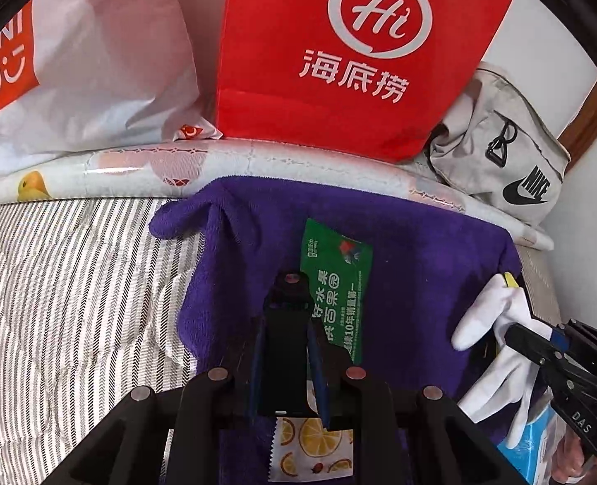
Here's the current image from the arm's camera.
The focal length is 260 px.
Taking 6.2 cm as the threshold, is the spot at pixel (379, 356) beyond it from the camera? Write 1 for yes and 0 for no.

1

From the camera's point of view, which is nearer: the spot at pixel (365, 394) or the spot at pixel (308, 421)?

The spot at pixel (365, 394).

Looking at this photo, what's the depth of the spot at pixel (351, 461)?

10.5 cm.

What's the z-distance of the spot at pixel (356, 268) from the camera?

17.9 cm.

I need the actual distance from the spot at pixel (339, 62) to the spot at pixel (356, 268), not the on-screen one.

16.6 cm.

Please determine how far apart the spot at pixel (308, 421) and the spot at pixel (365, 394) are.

7.2 cm.

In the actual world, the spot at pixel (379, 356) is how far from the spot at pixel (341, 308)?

4.4 cm.

